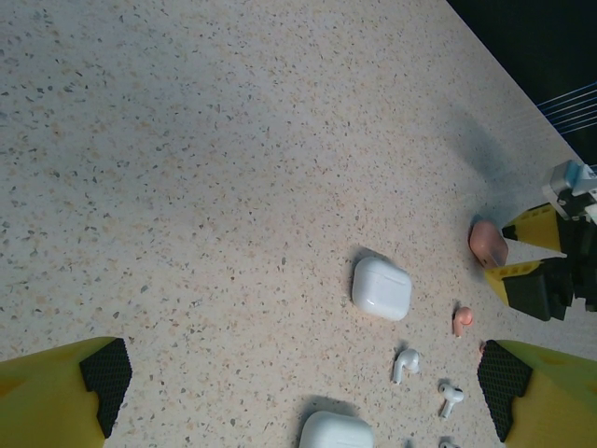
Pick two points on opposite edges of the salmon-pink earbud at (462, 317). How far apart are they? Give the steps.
True size ≈ 2.6 cm
Edge pixels: (453, 328), (470, 310)
Size in pixels = √((470 − 453)² + (328 − 310)²) = 25 px
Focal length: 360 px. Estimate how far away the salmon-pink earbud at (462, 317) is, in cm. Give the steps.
Distance from the camera = focal length × true size ÷ size in pixels = 360 × 2.6 ÷ 25 = 37.4 cm
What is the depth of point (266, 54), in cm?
27.6
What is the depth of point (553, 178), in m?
0.327
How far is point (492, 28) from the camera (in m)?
0.532
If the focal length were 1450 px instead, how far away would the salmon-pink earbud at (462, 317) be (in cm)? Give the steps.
Distance from the camera = focal length × true size ÷ size in pixels = 1450 × 2.6 ÷ 25 = 150.8 cm
